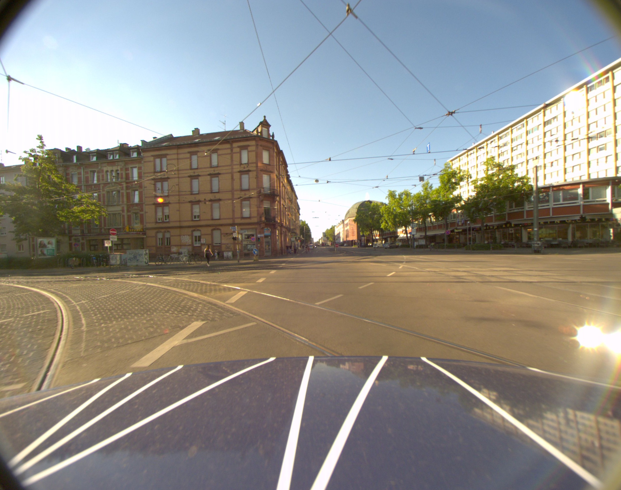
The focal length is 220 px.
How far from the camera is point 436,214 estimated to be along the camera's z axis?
50.3m

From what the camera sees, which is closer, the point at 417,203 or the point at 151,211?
the point at 151,211

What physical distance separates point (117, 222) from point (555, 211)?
6172cm

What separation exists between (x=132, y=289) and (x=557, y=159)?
8795 centimetres

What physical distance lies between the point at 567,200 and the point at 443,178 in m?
16.4

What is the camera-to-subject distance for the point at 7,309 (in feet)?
20.2

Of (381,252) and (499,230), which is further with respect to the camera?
(499,230)

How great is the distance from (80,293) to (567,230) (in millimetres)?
45225

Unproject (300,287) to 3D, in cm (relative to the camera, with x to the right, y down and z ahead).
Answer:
(-42, 154, 828)

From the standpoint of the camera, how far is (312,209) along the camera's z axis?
55.5 meters

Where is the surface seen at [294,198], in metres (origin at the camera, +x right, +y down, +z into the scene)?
(-4.70, -13.51, 59.92)

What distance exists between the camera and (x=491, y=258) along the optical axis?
30.0ft

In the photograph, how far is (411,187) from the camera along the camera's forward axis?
47.2m

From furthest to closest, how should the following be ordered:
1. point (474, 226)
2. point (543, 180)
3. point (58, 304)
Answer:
point (474, 226), point (543, 180), point (58, 304)

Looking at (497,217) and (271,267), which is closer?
(271,267)

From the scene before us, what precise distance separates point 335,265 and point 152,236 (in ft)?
113

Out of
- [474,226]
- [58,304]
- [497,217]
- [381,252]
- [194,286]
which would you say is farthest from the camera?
[474,226]

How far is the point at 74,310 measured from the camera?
19.5 ft

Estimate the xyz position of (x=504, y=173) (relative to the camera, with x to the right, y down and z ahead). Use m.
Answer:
(25.60, -9.80, 28.96)

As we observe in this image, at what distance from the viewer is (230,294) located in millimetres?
7353

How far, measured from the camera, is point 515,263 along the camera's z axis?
7.53 meters

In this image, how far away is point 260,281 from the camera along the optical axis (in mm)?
9819

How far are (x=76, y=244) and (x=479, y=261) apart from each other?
49527 millimetres
